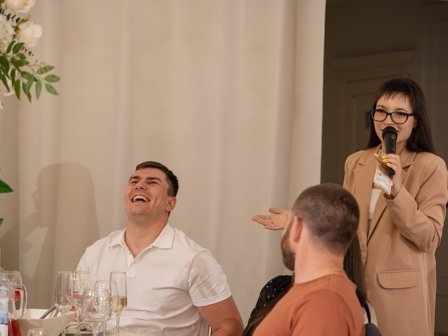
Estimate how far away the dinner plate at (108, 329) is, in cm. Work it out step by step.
Edges: (65, 330), (115, 330)
Actual span ≈ 16.3 cm
Apparent span = 115 − 65 = 50 px
Focal length ≈ 1230 px
Distance from the camera = focal length × actual span / apparent span = 1230 × 16.3 / 50 = 401.0 cm
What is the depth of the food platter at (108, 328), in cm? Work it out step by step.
Edges: (66, 329), (115, 329)
Actual span ≈ 16.1 cm
Apparent span = 115 − 66 = 49 px
Distance from the camera = focal length × actual span / apparent span = 1230 × 16.1 / 49 = 404.1 cm
